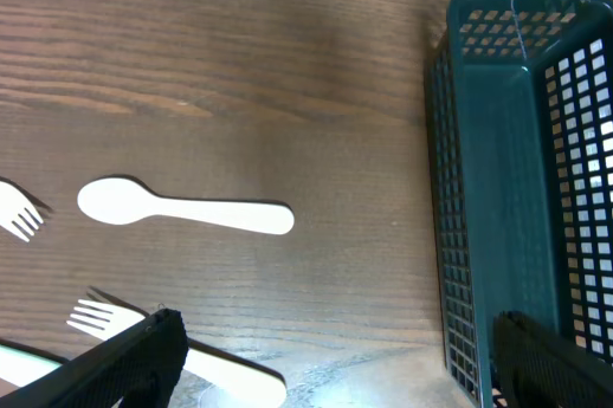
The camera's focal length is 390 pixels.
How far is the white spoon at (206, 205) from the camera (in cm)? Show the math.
True size ≈ 15.9 cm
Endpoints: (78, 198), (292, 211)
Size in the image = √((292 - 78)² + (211 - 198)²) = 214 px
Depth = focal length · true size / size in the image = 390 · 15.9 / 214 = 29.0 cm
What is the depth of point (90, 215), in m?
0.28
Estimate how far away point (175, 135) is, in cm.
30.0
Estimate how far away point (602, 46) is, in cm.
27.3
